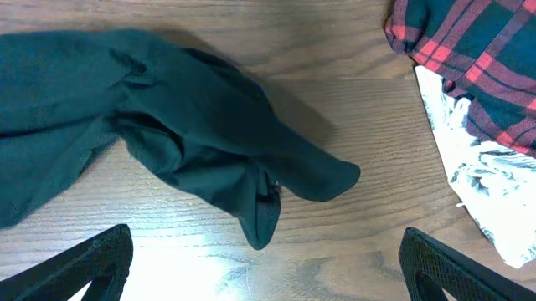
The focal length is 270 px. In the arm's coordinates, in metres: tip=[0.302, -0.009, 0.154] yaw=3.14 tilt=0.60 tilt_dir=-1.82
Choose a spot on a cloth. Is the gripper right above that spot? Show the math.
Cloth: at (99, 87)
Where the gripper would land: (238, 212)
Error right in the image ~ -0.122 m
Error up in the image ~ 0.107 m
Image right, in the arm's axes = (cos(yaw), sin(yaw)) = (cos(3.14), sin(3.14)) = (-1.000, 0.002)
Image up, in the arm's axes = (-sin(yaw), cos(yaw)) = (-0.002, -1.000)
Move = error right * image right + error up * image up = -0.122 * (-1.000, 0.002) + 0.107 * (-0.002, -1.000) = (0.122, -0.107) m
Target = tip + move = (0.302, -0.009) + (0.122, -0.107) = (0.424, -0.116) m
Length of the move = sqrt(0.122**2 + (-0.107)**2) = 0.162 m
Lined up (within 0.02 m)? 0.162 >= 0.02, so no
